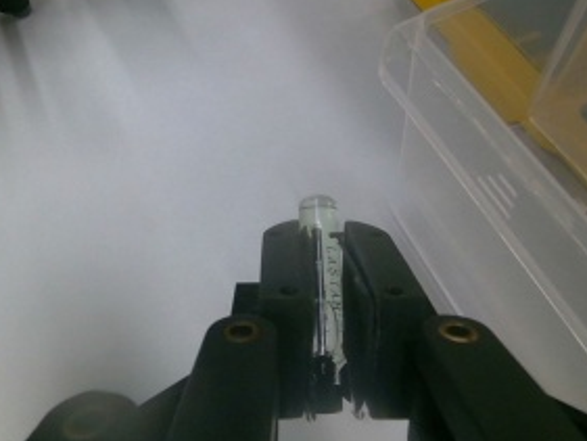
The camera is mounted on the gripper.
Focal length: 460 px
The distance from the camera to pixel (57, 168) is 25.2cm.
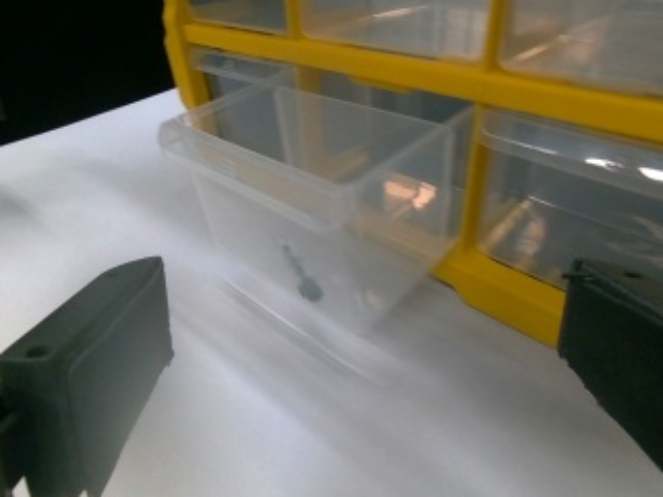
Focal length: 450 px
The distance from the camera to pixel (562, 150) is 17.5cm.
